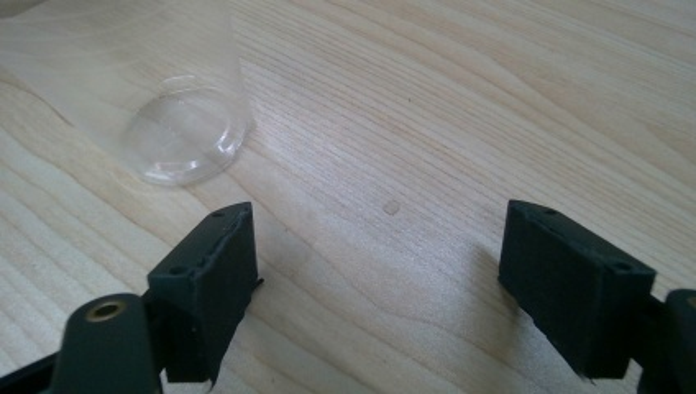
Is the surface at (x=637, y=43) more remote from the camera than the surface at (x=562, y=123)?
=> Yep
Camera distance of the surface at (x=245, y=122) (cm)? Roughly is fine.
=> 13 centimeters
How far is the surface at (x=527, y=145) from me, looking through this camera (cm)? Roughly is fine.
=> 13 centimeters
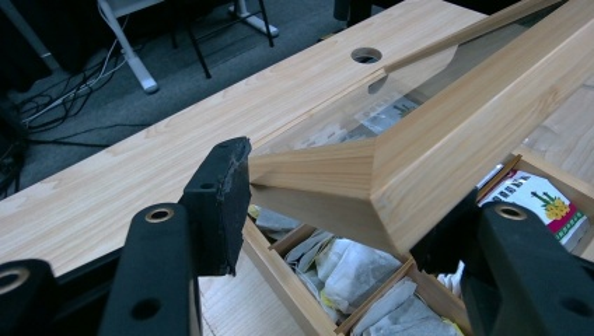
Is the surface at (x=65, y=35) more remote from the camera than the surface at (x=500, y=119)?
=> Yep
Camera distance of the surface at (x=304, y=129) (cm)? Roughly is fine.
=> 29 centimeters
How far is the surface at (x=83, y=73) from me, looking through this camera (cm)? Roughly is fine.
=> 174 centimeters
